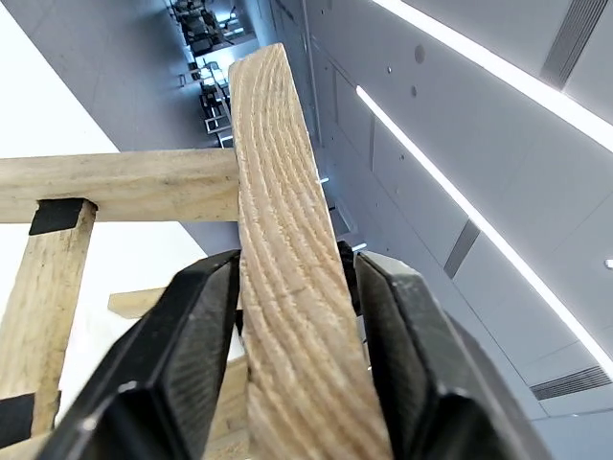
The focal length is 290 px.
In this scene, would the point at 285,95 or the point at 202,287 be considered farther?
the point at 285,95

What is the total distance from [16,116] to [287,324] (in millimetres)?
404

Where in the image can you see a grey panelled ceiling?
(517,172)

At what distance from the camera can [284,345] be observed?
72mm

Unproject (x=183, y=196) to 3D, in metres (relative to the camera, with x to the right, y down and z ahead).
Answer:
(-0.053, -0.021, 0.126)

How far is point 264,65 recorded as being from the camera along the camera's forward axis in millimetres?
136

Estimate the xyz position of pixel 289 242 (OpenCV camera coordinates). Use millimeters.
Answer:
(-5, -1, 88)

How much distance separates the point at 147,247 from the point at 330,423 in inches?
19.56

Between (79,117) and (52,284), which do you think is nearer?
(52,284)

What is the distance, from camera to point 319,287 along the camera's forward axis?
0.08 meters

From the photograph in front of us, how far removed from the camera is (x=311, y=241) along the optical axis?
8.8 cm

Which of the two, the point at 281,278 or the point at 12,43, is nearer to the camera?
the point at 281,278

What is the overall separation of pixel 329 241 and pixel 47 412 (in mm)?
109

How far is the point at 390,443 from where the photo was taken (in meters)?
0.06

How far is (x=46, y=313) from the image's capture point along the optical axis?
0.10 metres

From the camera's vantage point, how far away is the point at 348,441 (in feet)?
0.20

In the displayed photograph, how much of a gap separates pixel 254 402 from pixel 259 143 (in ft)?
0.29

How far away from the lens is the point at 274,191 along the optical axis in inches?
4.00
